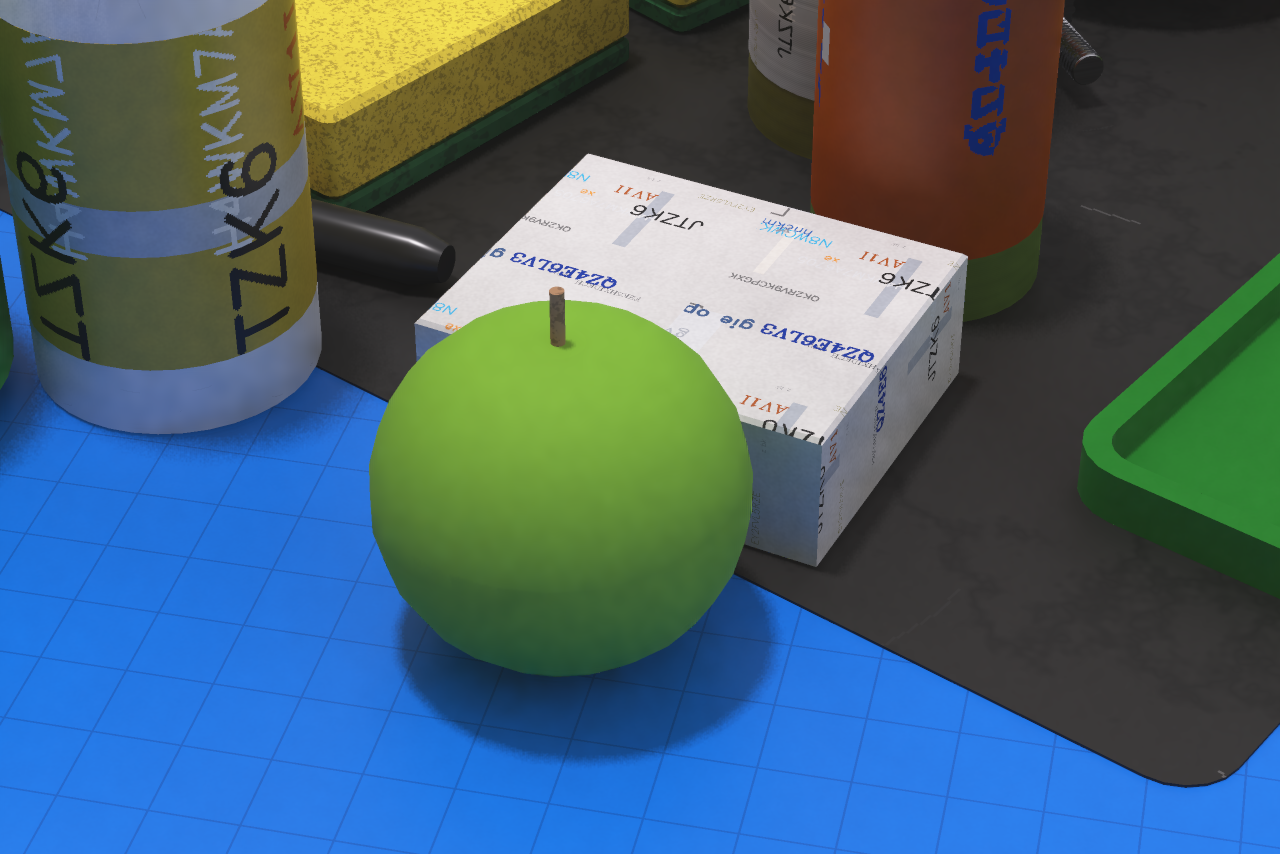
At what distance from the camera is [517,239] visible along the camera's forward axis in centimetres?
54.9

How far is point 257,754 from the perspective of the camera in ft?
1.561

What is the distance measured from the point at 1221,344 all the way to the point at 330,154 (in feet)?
0.612

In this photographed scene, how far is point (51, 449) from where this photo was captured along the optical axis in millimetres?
544

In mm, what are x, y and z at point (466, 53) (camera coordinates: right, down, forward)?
(-37, -81, 615)

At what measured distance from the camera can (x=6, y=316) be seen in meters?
0.552

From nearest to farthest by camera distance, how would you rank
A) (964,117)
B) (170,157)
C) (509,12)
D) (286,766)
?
(286,766) → (170,157) → (964,117) → (509,12)

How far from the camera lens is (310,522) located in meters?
0.526

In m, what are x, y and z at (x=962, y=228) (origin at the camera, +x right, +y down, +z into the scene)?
(0.064, -0.039, 0.563)

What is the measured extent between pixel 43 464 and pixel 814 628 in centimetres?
15.1

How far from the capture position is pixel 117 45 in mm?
497

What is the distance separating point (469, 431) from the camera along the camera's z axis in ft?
1.500

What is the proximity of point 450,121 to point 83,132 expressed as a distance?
0.415 feet

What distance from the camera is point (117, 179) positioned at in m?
0.513

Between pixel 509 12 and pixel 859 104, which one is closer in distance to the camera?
pixel 859 104

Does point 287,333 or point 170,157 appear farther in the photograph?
point 287,333

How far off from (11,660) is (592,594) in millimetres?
109

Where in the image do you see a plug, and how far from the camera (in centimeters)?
(380,245), 58.2 centimeters
